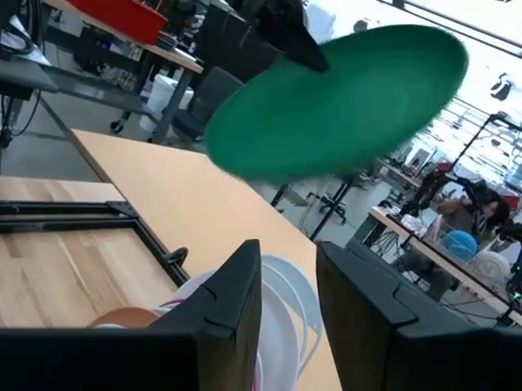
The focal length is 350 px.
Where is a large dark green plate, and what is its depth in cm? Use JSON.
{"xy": [308, 124], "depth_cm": 34.1}
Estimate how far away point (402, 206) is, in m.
2.79
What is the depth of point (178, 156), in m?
1.45
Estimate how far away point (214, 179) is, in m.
1.45
